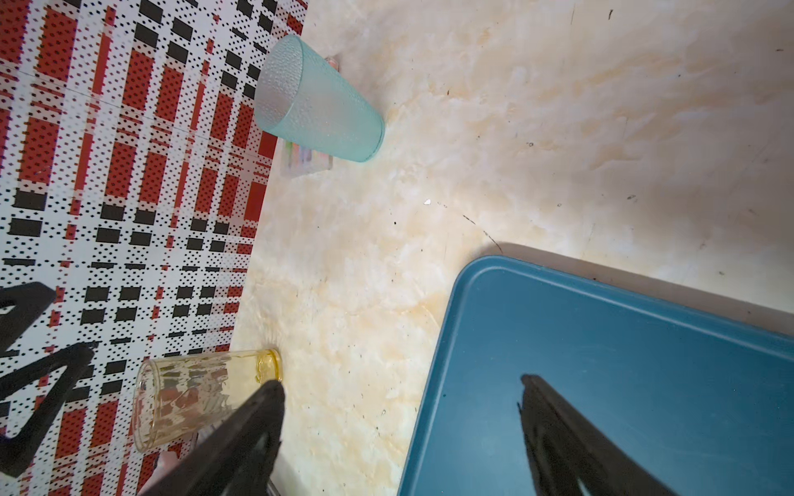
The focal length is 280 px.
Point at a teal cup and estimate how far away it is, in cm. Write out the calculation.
Position in the image: (310, 109)
Opposite edges: (289, 140), (343, 78)
Size in pixels = sqrt((343 - 289)^2 + (140 - 78)^2) = 82 px
Actual size ≈ 7.4 cm
Distance from the camera = focal length * actual size / size in pixels = 280 * 7.4 / 82 = 25.3 cm
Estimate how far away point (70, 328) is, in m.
0.382
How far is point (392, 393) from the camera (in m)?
0.275
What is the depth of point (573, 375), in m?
0.187
